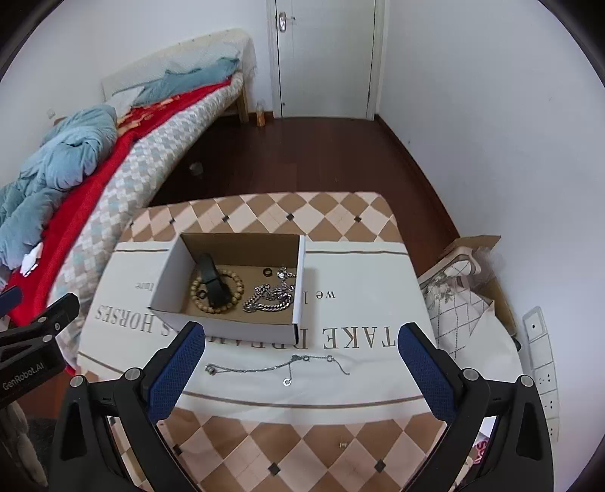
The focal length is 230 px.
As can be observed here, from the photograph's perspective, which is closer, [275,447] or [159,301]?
[275,447]

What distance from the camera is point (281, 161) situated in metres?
1.351

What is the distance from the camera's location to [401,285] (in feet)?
1.046

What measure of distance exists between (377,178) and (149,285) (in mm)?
1252

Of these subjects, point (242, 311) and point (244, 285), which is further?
point (244, 285)

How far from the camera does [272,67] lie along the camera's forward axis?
145.5 centimetres

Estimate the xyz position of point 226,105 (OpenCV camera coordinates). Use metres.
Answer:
(-0.455, -0.927, 1.158)

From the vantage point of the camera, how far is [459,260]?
554 mm

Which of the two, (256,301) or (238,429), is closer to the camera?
(238,429)

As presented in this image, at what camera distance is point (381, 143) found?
5.073 feet

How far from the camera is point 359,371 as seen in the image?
0.818ft

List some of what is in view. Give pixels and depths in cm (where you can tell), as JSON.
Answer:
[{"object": "door", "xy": [325, 57], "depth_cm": 137.9}, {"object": "wooden bead bracelet", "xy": [239, 287]}]

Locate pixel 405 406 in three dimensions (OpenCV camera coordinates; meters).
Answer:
(0.125, 0.179, 0.216)

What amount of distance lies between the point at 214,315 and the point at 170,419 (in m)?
0.160

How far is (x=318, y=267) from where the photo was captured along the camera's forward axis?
0.343 metres

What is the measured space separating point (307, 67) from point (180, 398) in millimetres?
2154

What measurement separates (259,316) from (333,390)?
0.434 ft

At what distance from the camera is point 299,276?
249mm
